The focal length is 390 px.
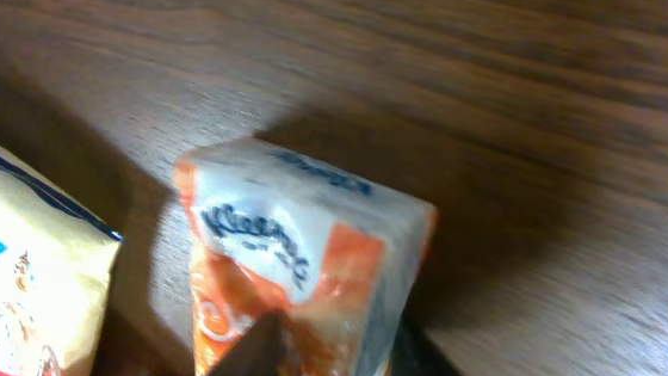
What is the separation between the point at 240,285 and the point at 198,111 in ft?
0.174

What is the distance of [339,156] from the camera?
0.305ft

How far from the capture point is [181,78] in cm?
10.9

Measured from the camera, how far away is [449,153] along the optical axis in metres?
0.080

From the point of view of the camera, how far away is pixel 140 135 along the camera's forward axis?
125 millimetres

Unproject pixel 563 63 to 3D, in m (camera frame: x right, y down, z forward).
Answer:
(0.040, -0.021, 0.066)

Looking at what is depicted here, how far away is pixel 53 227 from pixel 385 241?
12.2cm

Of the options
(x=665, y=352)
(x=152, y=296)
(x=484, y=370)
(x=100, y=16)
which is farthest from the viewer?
(x=152, y=296)

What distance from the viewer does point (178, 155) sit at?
119mm

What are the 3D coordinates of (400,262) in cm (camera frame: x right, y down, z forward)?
(1.3, 1.4, 7.4)

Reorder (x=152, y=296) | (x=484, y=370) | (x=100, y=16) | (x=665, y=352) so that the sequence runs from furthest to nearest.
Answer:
(x=152, y=296) → (x=100, y=16) → (x=484, y=370) → (x=665, y=352)

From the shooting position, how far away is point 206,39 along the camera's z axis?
100mm

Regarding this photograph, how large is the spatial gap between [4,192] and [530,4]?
167 mm

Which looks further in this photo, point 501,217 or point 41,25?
point 41,25

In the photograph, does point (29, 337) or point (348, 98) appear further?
point (29, 337)

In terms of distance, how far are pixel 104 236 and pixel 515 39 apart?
5.32 inches

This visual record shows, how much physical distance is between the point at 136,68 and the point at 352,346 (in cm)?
10.1

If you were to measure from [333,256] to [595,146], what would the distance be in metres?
0.051

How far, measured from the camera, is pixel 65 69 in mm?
133

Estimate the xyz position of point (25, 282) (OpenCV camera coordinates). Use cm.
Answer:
(-11.5, 3.5, 14.2)

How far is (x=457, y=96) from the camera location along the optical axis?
0.076 m

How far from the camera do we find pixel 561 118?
6.9 centimetres
